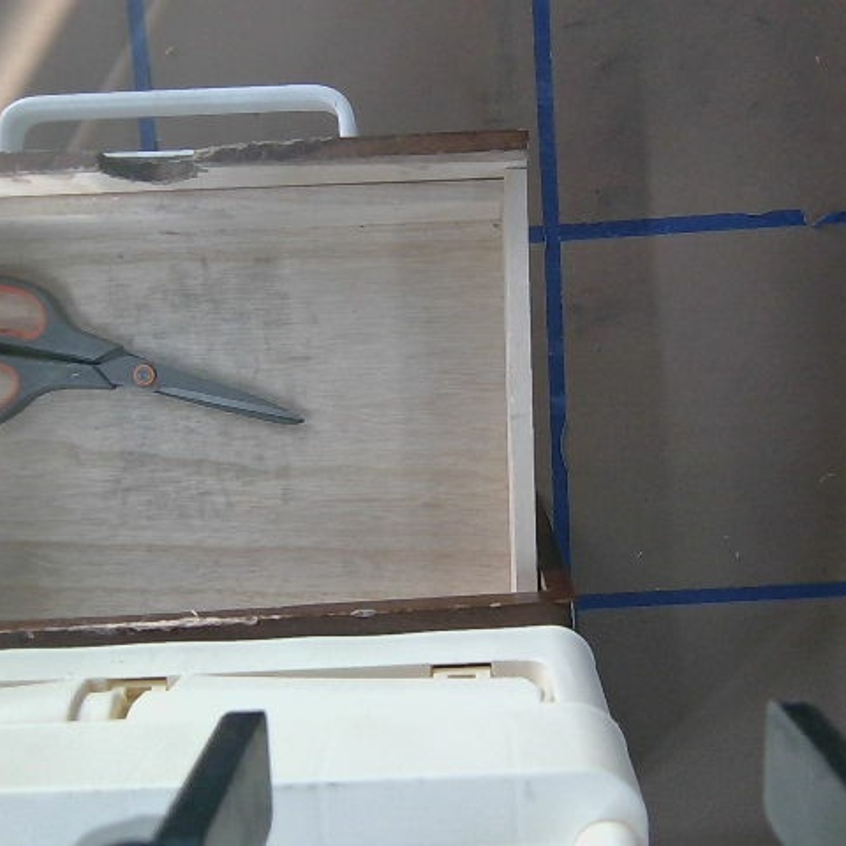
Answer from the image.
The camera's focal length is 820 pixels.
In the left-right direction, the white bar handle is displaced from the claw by 202 mm left.
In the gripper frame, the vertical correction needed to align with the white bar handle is 175 mm up.
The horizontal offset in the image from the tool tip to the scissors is 220 mm left.
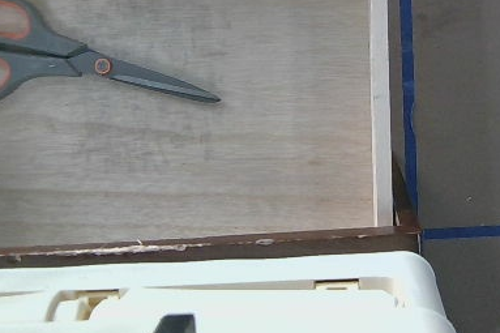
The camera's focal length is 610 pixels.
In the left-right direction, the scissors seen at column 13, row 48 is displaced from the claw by 223 mm left.
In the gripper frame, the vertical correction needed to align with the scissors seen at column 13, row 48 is 68 mm up.
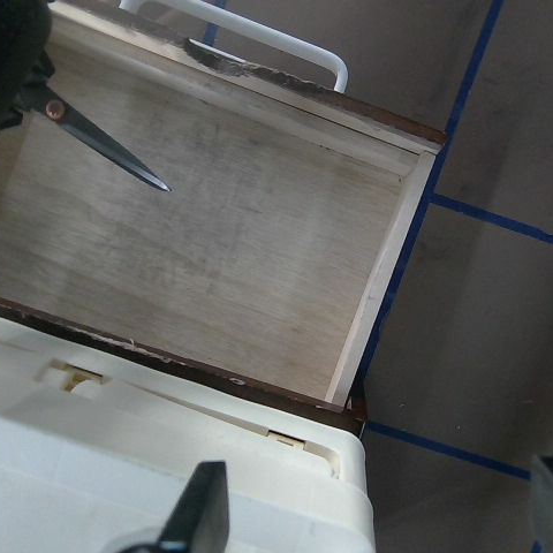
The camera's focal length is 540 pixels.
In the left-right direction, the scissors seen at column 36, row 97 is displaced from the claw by 181 mm left.
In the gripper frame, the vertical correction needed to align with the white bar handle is 204 mm up.
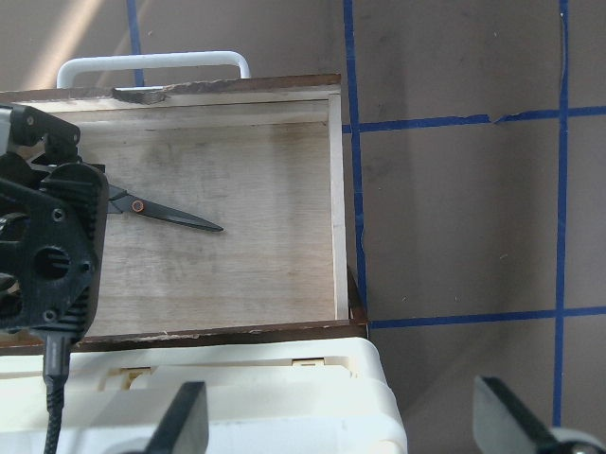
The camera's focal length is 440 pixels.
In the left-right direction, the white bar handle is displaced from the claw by 207 mm left.
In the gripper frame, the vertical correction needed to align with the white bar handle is 171 mm up.
